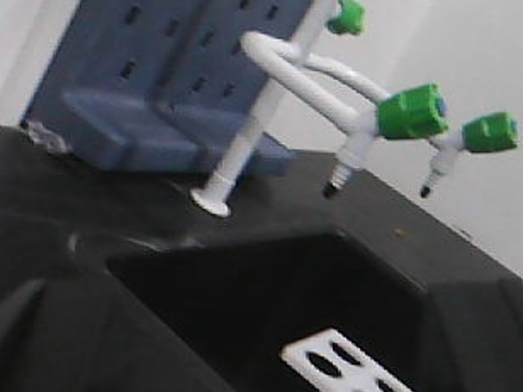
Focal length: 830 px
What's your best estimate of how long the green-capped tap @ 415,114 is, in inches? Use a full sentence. Tip to tip, the green-capped tap @ 415,114 measures about 2.2 in.
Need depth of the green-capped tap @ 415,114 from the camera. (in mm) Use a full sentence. The estimated depth of the green-capped tap @ 415,114 from the camera is 653 mm.
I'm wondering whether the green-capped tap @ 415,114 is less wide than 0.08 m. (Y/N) Y
